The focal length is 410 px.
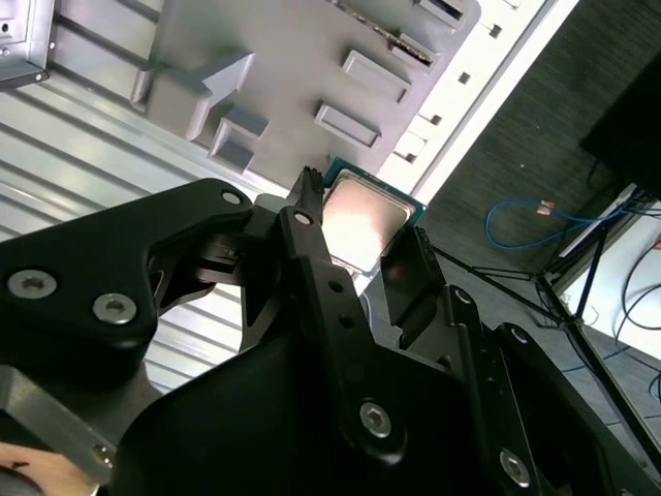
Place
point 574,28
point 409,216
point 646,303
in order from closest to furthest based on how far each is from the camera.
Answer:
point 409,216 < point 574,28 < point 646,303

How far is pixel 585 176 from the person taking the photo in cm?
125.7

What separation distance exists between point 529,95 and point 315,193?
4.021 feet

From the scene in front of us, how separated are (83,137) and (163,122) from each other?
0.217 meters

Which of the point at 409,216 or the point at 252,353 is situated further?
the point at 409,216

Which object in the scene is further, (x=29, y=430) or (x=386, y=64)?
(x=386, y=64)

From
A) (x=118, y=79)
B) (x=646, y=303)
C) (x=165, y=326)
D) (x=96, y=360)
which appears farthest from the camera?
(x=646, y=303)

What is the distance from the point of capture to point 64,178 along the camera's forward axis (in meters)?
0.406

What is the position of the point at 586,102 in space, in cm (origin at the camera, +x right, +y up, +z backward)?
(72.4, 40.0, -114.1)

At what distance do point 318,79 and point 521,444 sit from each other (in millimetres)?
319

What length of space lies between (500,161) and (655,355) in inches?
37.95

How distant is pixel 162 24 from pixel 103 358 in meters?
0.341

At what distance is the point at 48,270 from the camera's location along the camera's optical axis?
0.065 metres

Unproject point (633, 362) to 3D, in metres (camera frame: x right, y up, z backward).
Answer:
(1.246, -0.481, -1.656)

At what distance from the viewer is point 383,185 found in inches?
5.57

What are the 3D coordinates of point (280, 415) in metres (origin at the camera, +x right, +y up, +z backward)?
(-0.008, -0.027, -0.063)

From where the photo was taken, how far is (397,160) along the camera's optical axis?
1.243ft

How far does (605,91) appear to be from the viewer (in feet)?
3.678

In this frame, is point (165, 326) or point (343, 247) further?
point (165, 326)

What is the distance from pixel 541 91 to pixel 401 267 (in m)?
1.219

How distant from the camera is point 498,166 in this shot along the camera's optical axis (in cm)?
125.9

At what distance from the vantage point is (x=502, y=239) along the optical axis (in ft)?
4.598

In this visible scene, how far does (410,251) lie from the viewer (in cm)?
14.2
